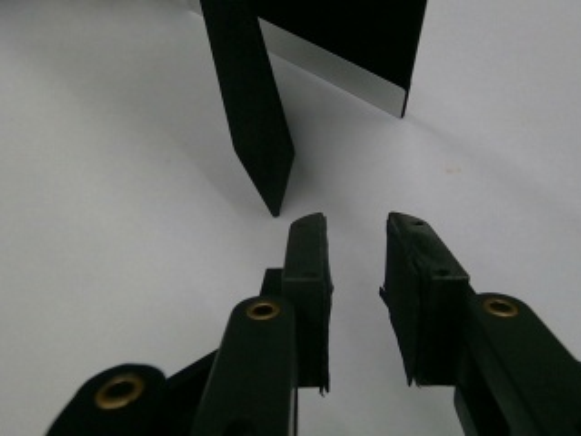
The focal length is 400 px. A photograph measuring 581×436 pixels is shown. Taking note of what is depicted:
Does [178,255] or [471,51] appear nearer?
[178,255]

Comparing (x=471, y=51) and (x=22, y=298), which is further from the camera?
(x=471, y=51)

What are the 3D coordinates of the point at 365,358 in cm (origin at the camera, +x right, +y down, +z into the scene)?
(3.1, 5.8, 16.1)

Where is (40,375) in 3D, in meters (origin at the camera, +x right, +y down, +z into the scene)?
(-0.097, 0.062, 0.163)

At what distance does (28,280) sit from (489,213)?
0.216m

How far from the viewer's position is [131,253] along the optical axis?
0.609 feet

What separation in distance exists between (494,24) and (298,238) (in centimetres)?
25.5

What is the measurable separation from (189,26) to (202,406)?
257mm

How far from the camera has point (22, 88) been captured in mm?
232

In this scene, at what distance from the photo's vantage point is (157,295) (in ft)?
0.579

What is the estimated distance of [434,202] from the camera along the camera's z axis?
0.195 metres

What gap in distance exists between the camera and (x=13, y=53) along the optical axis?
24.4cm

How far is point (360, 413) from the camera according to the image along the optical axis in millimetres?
152

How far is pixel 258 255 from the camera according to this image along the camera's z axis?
18.4 cm

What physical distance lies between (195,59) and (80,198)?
106mm

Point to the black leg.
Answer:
(251,109)

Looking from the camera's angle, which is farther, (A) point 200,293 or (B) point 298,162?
(B) point 298,162

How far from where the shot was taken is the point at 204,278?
0.588 feet
